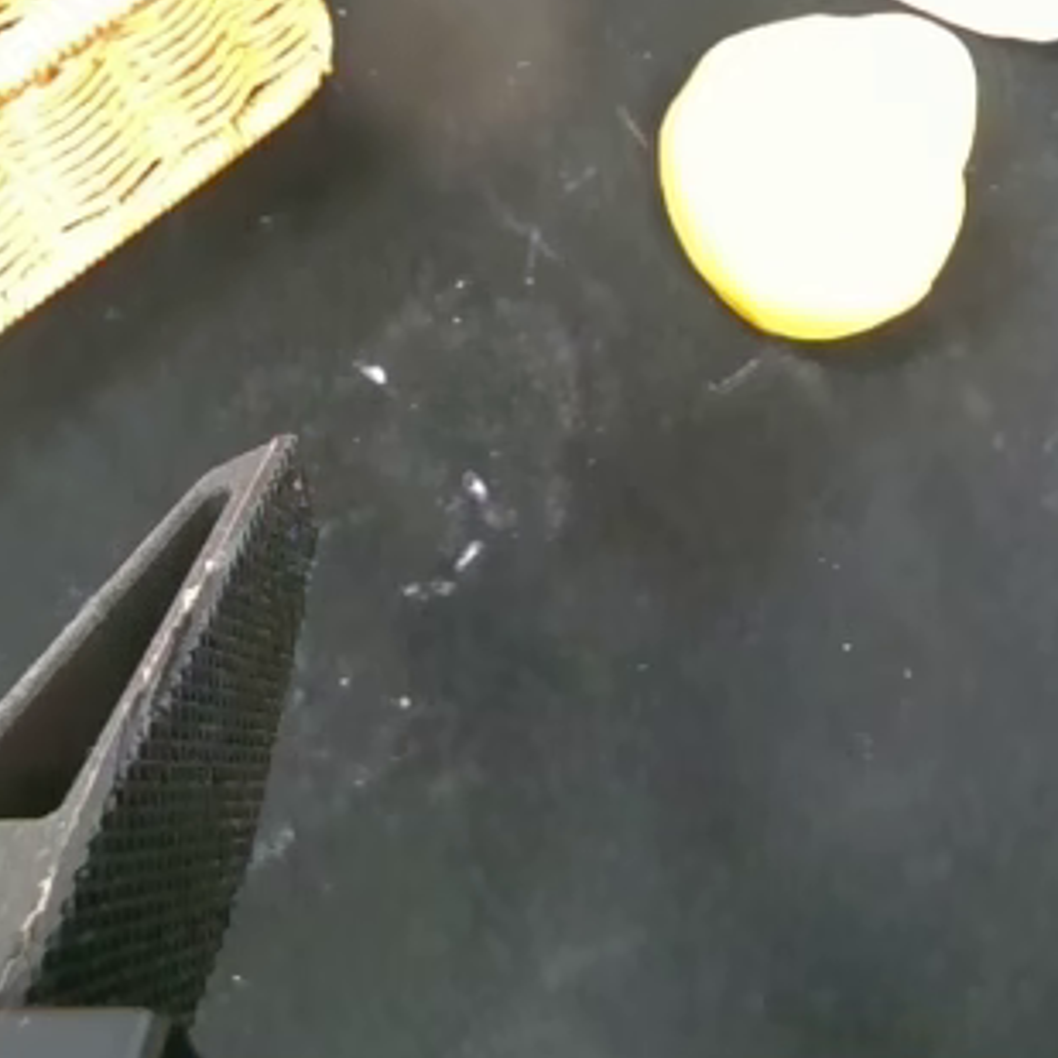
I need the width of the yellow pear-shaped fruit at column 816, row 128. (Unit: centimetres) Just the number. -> 6.7
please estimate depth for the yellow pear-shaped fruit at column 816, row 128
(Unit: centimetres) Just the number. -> 24.6
